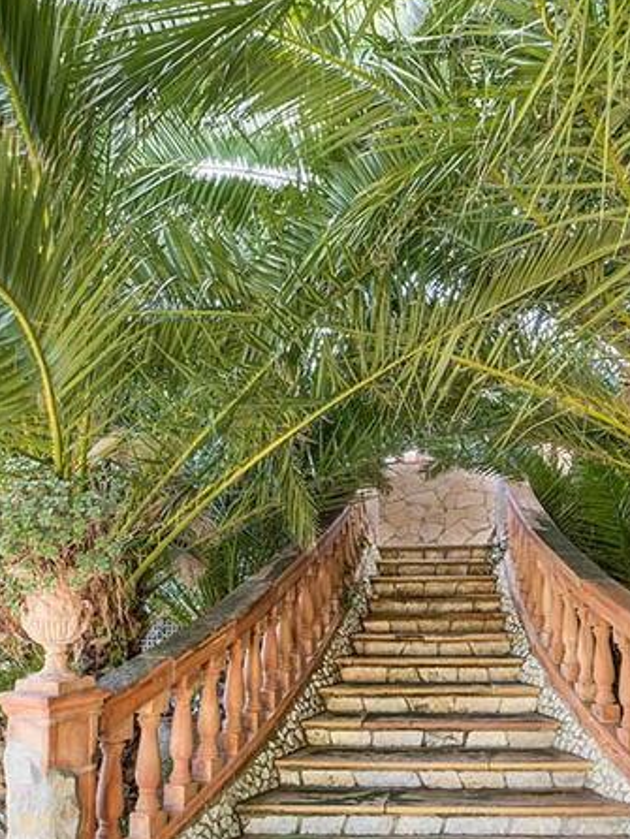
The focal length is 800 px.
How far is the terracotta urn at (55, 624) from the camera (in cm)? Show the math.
Opposite edges: (60, 579), (47, 680)
Actual span ≈ 32.5 cm
Span in pixels = √((60 − 47)² + (680 − 579)²) = 102 px
Depth = focal length × actual span ÷ span in pixels = 800 × 32.5 ÷ 102 = 254.9 cm
